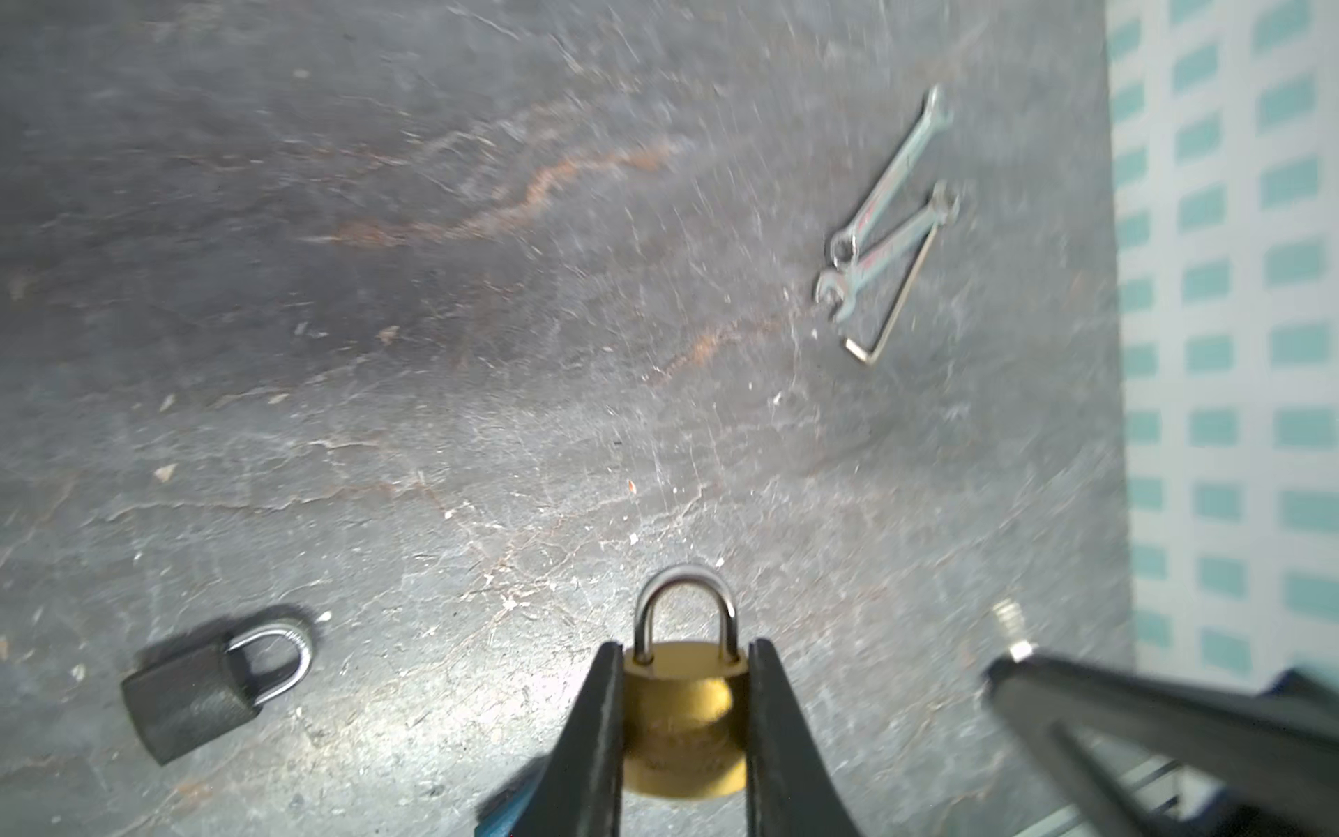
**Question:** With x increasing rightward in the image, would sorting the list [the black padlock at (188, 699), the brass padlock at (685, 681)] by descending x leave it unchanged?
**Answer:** no

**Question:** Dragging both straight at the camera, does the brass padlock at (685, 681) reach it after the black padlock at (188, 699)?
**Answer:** no

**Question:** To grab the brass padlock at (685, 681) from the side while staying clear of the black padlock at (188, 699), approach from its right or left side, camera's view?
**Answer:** right

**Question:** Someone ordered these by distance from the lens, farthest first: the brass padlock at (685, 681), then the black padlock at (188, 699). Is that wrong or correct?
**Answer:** wrong

